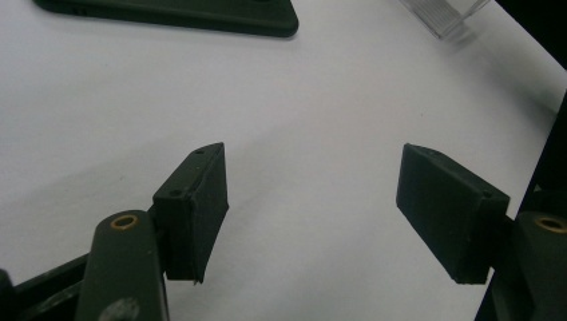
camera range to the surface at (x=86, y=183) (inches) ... 5.1
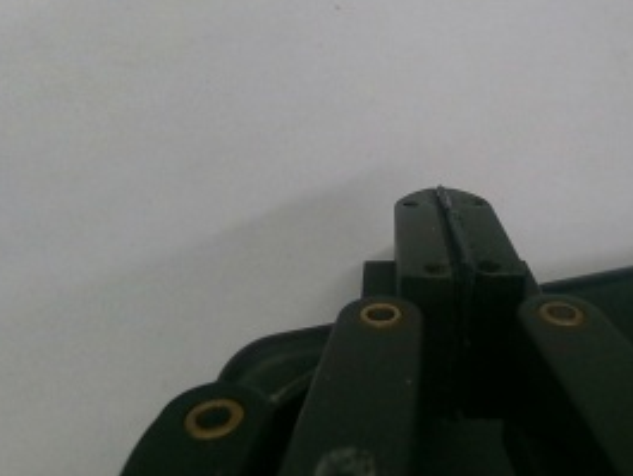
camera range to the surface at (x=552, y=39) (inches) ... 5.5
